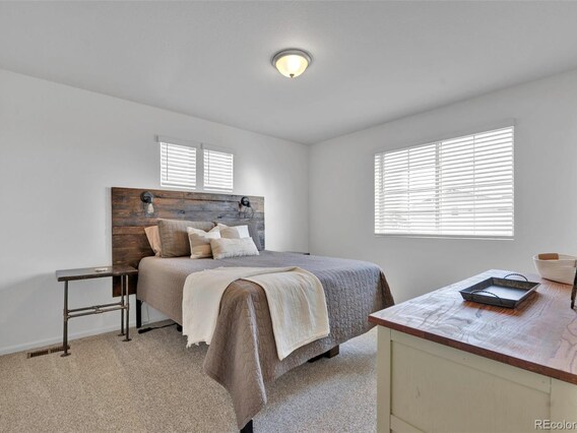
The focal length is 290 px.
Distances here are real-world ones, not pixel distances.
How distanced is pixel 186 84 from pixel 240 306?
2.39 metres

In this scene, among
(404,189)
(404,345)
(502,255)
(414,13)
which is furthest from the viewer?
(404,189)

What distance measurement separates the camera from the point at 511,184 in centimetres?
314

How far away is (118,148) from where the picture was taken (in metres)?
3.20

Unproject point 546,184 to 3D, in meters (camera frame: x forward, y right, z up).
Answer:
(2.93, 2.50, 0.31)

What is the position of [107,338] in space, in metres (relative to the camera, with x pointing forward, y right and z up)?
(2.85, -1.86, -1.25)

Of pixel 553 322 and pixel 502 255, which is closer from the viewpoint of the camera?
pixel 553 322

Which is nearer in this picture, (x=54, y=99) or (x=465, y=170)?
(x=54, y=99)

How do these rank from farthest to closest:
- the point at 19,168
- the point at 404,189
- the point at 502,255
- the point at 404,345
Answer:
1. the point at 404,189
2. the point at 502,255
3. the point at 19,168
4. the point at 404,345

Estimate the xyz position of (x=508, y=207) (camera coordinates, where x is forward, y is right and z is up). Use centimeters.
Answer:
(315, 231, 9)

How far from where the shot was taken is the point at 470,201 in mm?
3393

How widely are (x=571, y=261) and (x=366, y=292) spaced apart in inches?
50.6

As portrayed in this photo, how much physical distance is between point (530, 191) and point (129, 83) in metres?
4.20

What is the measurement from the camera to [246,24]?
2.05 m

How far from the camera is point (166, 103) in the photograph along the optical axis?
3.35m

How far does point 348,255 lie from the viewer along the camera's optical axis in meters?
4.61

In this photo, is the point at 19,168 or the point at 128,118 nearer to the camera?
the point at 19,168

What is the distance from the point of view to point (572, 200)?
279 cm

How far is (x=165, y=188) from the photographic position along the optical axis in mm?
3563

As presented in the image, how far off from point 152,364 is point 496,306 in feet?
7.98

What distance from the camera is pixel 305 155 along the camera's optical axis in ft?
17.4

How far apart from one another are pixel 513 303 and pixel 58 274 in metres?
3.28

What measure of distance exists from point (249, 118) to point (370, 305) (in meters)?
2.81
